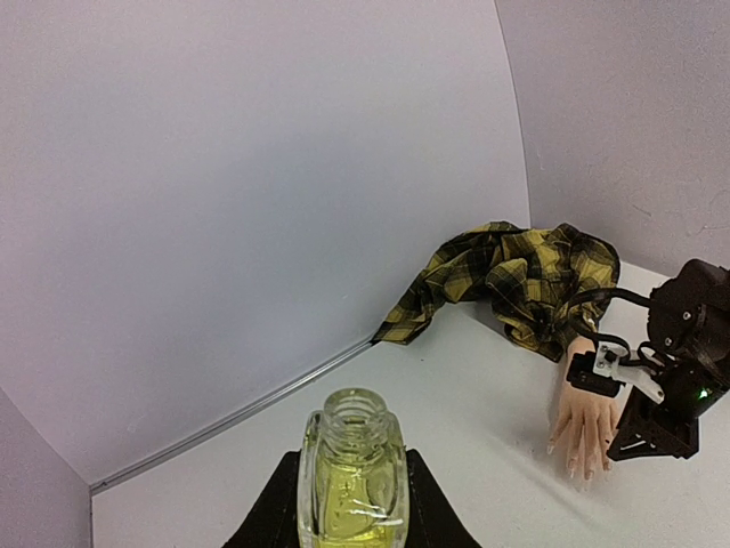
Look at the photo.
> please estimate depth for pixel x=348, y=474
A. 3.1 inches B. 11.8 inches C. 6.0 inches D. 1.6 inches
A
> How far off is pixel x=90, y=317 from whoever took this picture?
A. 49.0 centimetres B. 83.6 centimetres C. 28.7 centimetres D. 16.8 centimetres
A
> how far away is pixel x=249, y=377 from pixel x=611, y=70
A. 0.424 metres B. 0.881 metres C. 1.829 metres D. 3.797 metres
B
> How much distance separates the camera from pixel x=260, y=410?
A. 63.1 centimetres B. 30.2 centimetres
A
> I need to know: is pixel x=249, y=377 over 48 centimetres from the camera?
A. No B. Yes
B
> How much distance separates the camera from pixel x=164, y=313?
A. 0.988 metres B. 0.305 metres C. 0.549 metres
C
